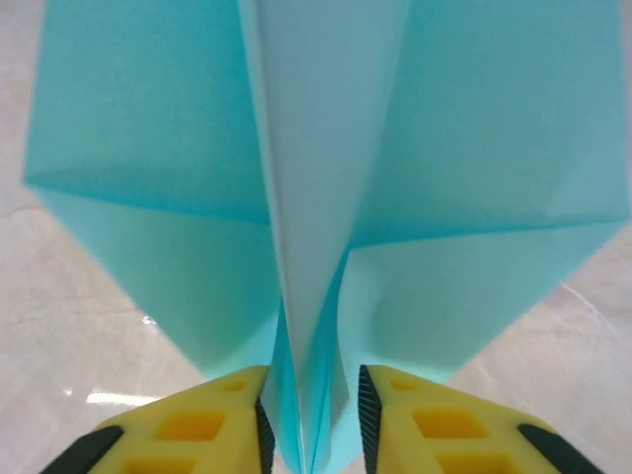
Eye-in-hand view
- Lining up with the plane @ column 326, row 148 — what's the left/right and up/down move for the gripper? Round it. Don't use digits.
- right by zero centimetres, up by five centimetres
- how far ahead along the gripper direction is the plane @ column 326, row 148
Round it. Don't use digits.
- two centimetres
